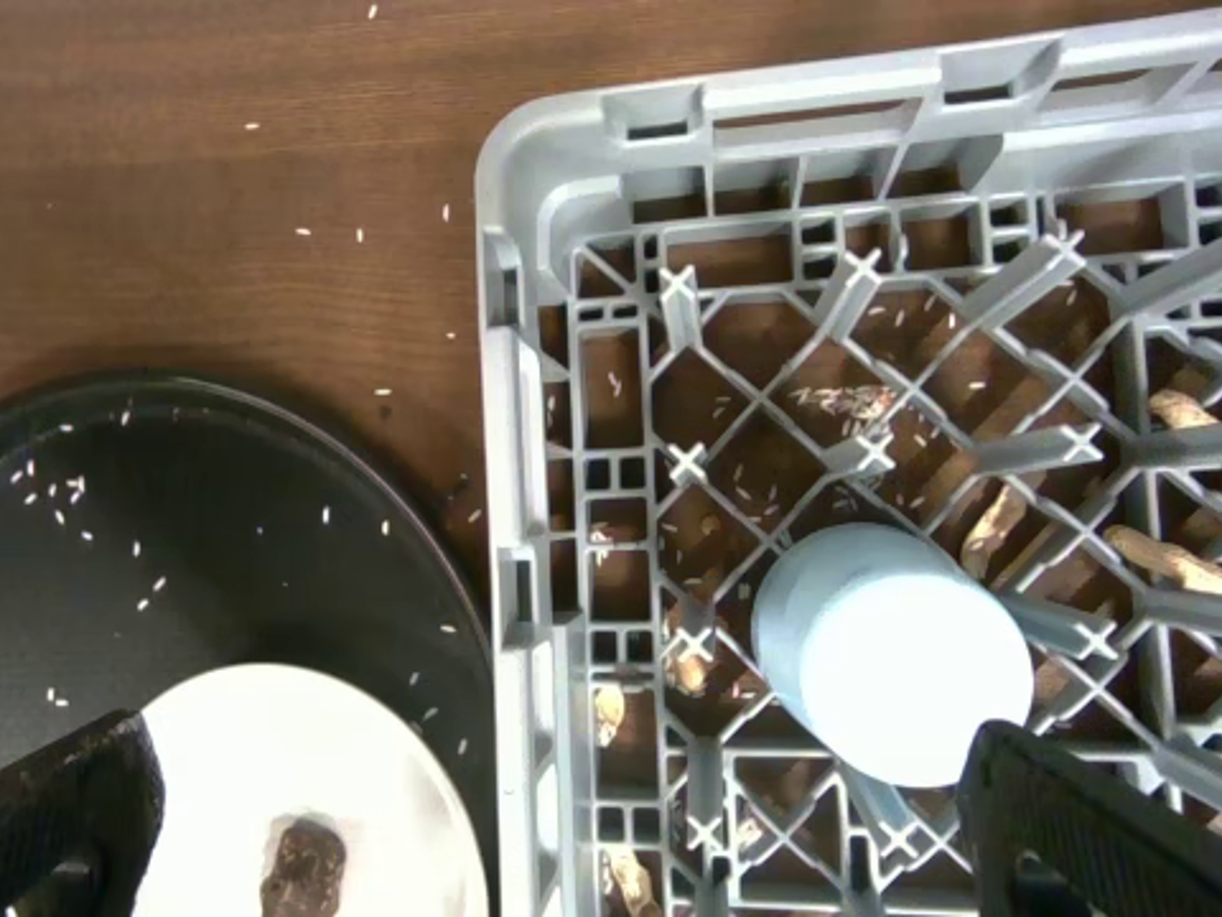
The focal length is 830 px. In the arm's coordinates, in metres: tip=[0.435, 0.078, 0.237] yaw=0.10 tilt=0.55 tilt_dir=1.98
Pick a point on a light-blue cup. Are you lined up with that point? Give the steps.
Light-blue cup: pixel (892, 650)
Going straight down, the gripper lands at: (662, 601)
Gap right in the image ~ 0.065 m
Gap up in the image ~ -0.004 m
Image right, in the arm's axes = (cos(yaw), sin(yaw)) = (cos(0.10), sin(0.10)) = (0.995, 0.100)
Image up, in the arm's axes = (-sin(yaw), cos(yaw)) = (-0.100, 0.995)
Move = gap right * image right + gap up * image up = 0.065 * (0.995, 0.100) + (-0.004) * (-0.100, 0.995) = (0.065, 0.003) m
Goal = tip + move = (0.435, 0.078) + (0.065, 0.003) = (0.500, 0.081) m
Length of the move = sqrt(0.065**2 + 0.003**2) = 0.065 m
Lined up (within 0.02 m)? 0.065 >= 0.02, so no
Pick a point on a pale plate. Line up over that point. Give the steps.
Pale plate: pixel (281, 747)
Going straight down, the gripper lands at: (662, 601)
Gap right in the image ~ -0.163 m
Gap up in the image ~ -0.066 m
Image right, in the arm's axes = (cos(yaw), sin(yaw)) = (cos(0.10), sin(0.10)) = (0.995, 0.100)
Image up, in the arm's axes = (-sin(yaw), cos(yaw)) = (-0.100, 0.995)
Move = gap right * image right + gap up * image up = -0.163 * (0.995, 0.100) + (-0.066) * (-0.100, 0.995) = (-0.156, -0.082) m
Goal = tip + move = (0.435, 0.078) + (-0.156, -0.082) = (0.279, -0.004) m
Length of the move = sqrt((-0.156)**2 + (-0.082)**2) = 0.176 m
Lined up before the move (within 0.02 m)? 0.176 >= 0.02, so no
